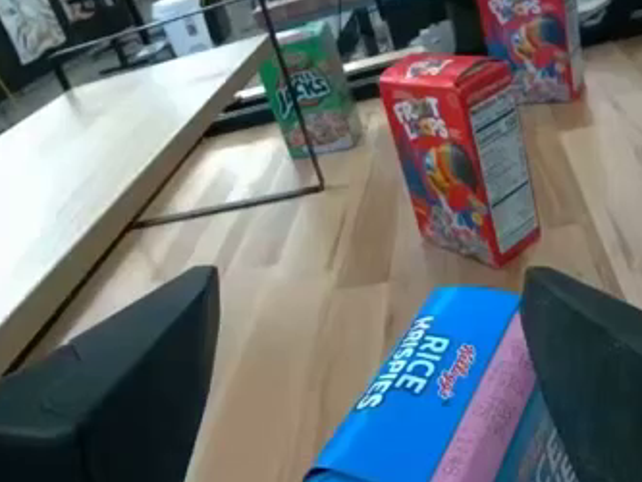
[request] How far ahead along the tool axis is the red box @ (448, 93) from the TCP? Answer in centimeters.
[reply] 24.3 cm.
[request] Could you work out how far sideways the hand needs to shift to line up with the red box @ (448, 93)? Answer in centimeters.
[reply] 5.8 cm right.
